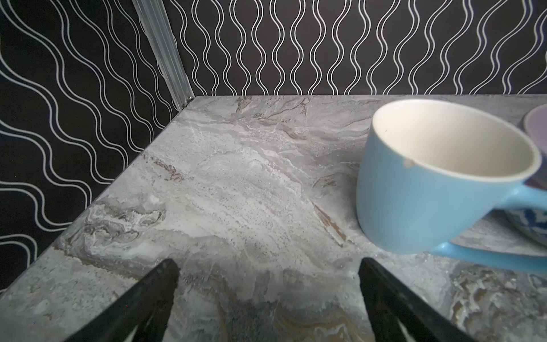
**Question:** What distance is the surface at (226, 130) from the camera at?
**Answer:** roughly 34.2 centimetres

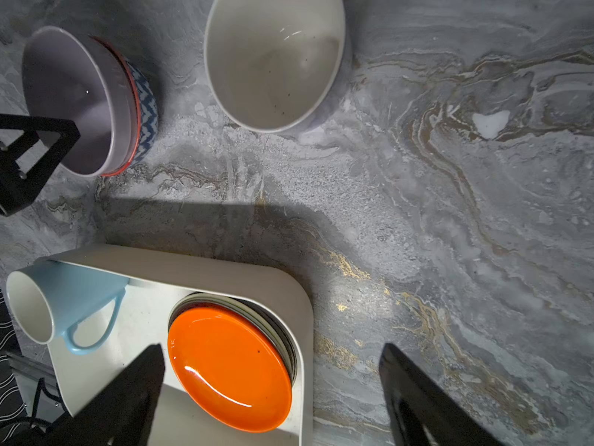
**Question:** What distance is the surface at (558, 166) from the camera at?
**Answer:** roughly 19.1 centimetres

